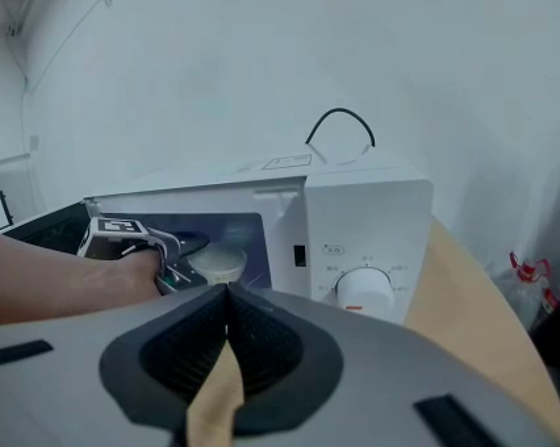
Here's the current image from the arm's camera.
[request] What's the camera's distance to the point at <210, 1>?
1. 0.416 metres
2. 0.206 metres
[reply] 1. 0.416 metres
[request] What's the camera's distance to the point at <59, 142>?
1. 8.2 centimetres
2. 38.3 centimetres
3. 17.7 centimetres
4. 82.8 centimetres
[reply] 4. 82.8 centimetres
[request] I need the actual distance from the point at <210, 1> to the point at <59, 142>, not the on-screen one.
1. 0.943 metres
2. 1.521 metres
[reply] 2. 1.521 metres
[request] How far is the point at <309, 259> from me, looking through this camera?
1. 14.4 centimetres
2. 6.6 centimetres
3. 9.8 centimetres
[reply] 1. 14.4 centimetres
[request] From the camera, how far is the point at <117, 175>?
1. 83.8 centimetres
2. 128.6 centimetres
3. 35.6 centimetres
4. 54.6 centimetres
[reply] 1. 83.8 centimetres
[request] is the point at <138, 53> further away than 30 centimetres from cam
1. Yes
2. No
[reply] 1. Yes
